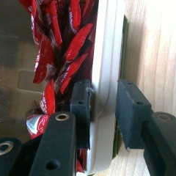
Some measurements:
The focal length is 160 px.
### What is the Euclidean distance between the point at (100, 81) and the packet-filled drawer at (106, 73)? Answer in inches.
0.2 inches.

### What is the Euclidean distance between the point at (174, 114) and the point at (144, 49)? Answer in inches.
2.5 inches.

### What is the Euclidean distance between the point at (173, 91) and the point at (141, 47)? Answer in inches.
2.1 inches.

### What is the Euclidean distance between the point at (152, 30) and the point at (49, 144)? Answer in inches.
5.2 inches.

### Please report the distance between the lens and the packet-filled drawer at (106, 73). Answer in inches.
3.7 inches.

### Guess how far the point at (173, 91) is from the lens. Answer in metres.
0.121 metres.

